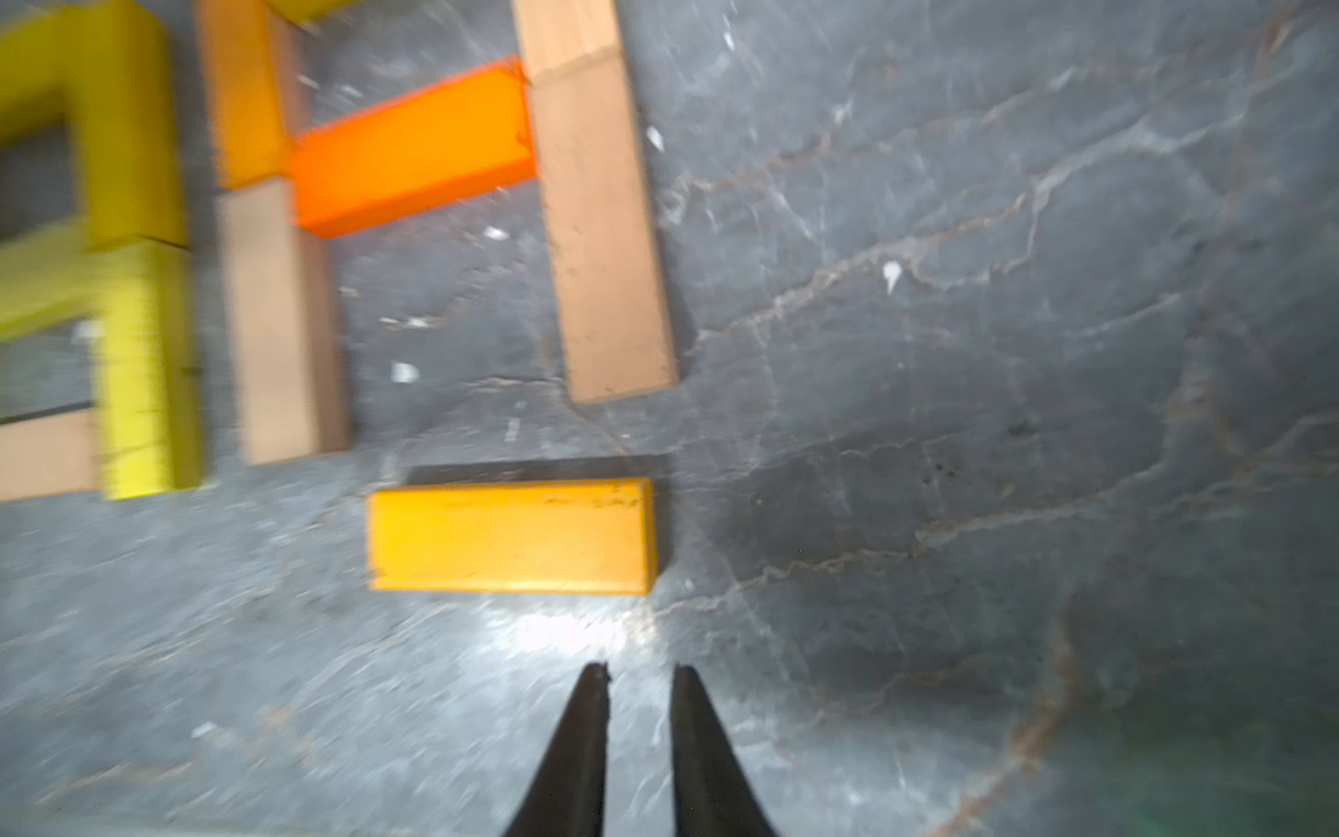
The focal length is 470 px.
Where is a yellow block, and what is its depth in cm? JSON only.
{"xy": [146, 350], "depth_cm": 17.5}
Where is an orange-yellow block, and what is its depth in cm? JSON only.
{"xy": [518, 536], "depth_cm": 13.8}
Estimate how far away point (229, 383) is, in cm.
18.4
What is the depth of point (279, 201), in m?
0.162
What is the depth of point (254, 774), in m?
0.179
